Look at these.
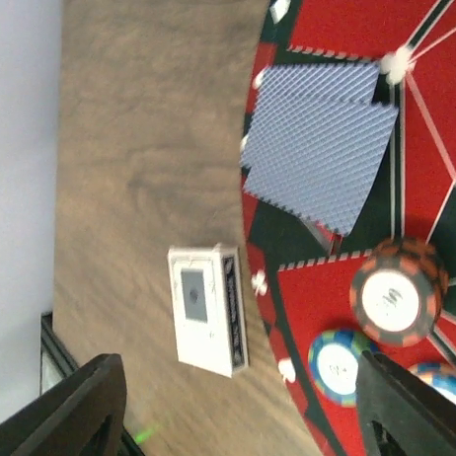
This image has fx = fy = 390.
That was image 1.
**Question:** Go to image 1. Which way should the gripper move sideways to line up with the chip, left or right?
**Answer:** right

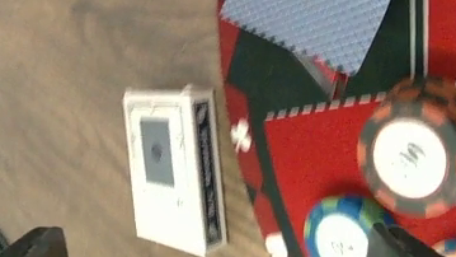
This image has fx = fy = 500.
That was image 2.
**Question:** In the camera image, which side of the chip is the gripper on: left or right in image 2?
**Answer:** left

